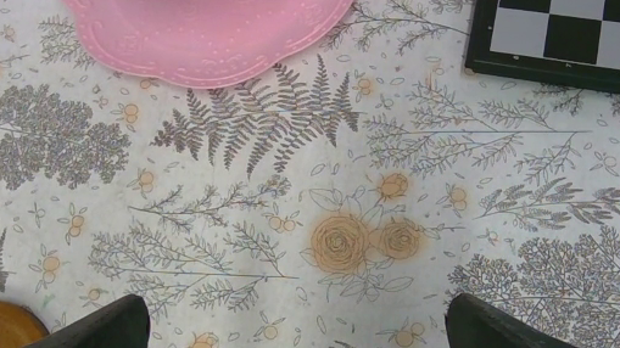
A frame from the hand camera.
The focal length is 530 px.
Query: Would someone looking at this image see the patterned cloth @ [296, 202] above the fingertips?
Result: Yes.
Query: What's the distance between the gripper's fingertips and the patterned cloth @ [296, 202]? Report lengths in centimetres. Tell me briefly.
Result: The separation between the fingertips and the patterned cloth @ [296, 202] measures 23.3 cm.
